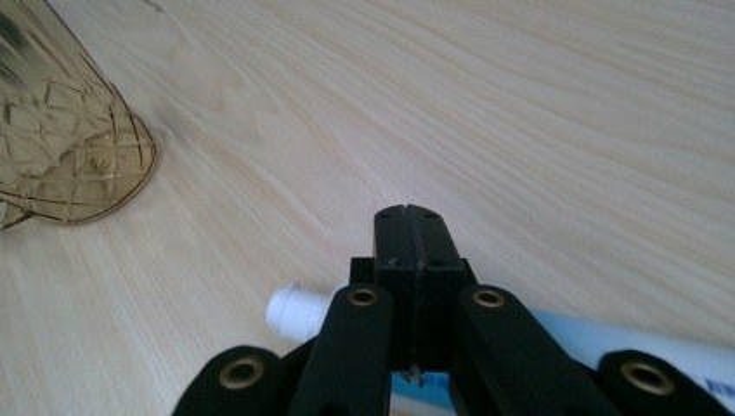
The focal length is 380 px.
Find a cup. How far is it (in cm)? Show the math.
Location: (77, 146)
Edge pixels: (78, 40), (78, 222)
Apparent size = 222 − 40 = 182 px
Real size ≈ 8.8 cm
Depth = focal length × real size ÷ apparent size = 380 × 8.8 ÷ 182 = 18.4 cm
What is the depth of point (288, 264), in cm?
16.5
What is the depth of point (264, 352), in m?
0.06
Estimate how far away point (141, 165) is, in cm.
20.1
